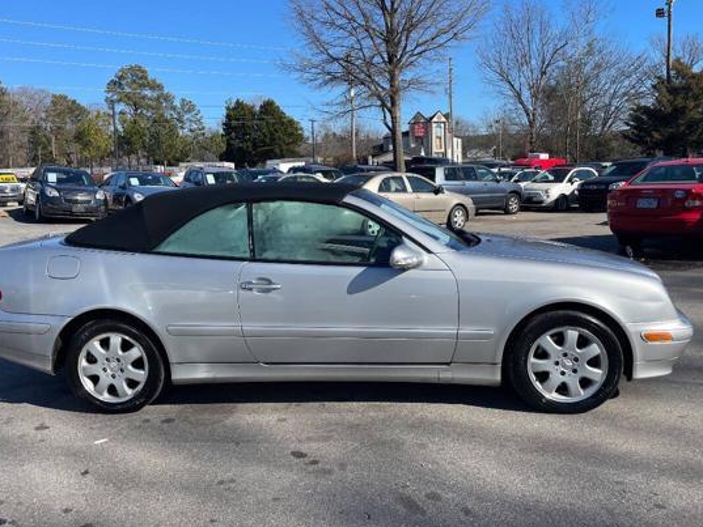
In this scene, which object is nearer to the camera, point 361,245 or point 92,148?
point 361,245

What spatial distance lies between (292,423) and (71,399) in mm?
1701

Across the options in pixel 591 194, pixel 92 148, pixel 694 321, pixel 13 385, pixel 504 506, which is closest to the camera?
pixel 504 506

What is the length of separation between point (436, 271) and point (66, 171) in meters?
19.0

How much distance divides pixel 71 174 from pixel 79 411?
58.0 ft

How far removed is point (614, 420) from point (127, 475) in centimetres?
294

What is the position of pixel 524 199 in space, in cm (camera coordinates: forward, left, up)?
(2211, -577, 215)

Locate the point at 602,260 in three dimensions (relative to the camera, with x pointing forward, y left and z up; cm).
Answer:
(443, -167, 2)

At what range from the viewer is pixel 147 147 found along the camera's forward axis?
74514 mm

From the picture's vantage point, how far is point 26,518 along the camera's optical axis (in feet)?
10.2

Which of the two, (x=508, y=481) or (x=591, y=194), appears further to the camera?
(x=591, y=194)

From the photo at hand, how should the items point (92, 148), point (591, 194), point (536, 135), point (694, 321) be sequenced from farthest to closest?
point (92, 148) > point (536, 135) > point (591, 194) > point (694, 321)

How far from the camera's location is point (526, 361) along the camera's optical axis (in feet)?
13.6

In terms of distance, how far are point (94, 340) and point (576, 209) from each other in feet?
67.6

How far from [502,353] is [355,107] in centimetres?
2233

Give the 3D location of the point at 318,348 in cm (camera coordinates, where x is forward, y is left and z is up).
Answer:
(412, 21, -53)

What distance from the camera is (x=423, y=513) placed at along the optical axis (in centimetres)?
313

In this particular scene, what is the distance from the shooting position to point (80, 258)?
14.0 ft

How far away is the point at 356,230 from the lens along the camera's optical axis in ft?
13.8

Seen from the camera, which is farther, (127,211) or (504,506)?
(127,211)

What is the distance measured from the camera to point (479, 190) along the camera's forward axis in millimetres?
20602

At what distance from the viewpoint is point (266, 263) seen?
13.6ft

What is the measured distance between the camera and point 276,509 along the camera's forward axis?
3.18 meters
